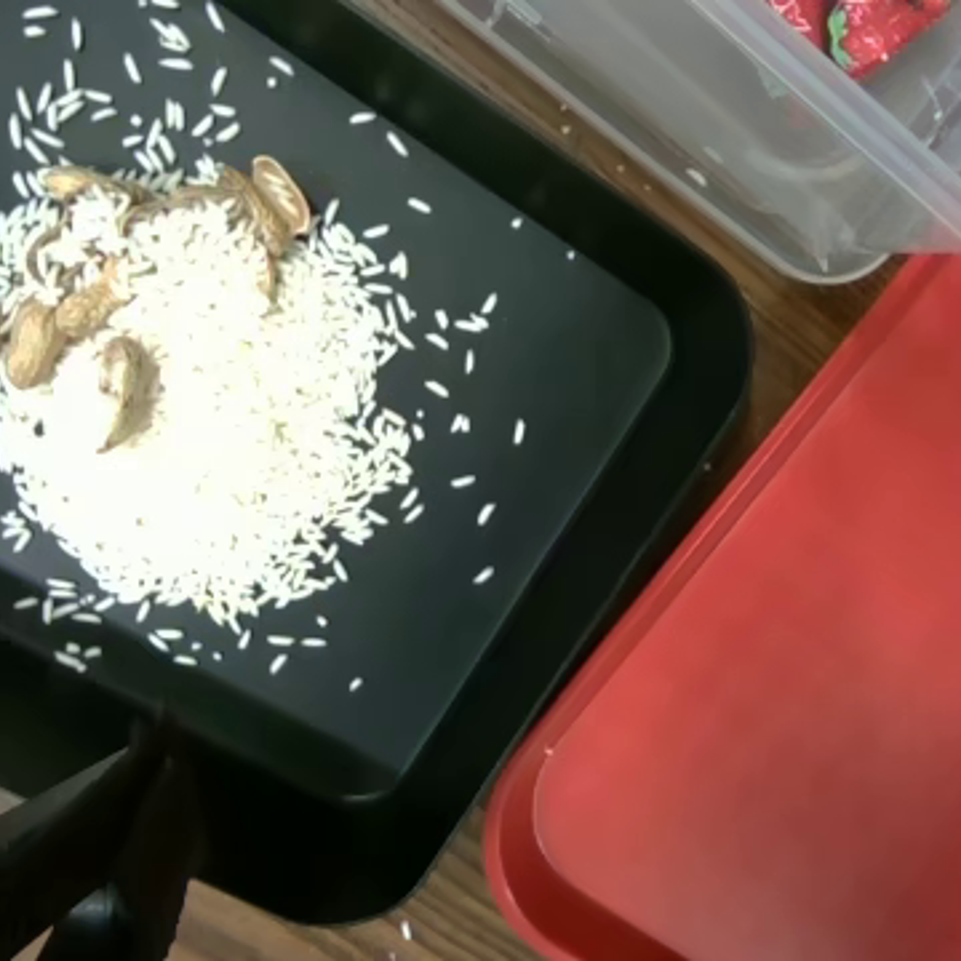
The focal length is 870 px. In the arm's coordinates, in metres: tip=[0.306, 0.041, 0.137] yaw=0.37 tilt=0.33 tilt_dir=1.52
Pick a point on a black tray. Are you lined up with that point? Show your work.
Black tray: at (345, 775)
Going straight down, the gripper lands at: (533, 523)
Gap right in the picture ≈ -0.053 m
Gap up in the picture ≈ -0.073 m
Picture right, in the arm's axes = (cos(yaw), sin(yaw)) = (cos(0.37), sin(0.37)) = (0.932, 0.362)
Picture up, in the arm's axes = (-sin(yaw), cos(yaw)) = (-0.362, 0.932)
Move = gap right × picture right + gap up × picture up = -0.053 × (0.932, 0.362) + (-0.073) × (-0.362, 0.932) = (-0.023, -0.087) m
New position = tip + move = (0.306, 0.041) + (-0.023, -0.087) = (0.283, -0.046) m
Distance to move = √((-0.023)² + (-0.087)²) = 0.090 m
Lined up (within 0.02 m)? 0.090 ≥ 0.02, so no
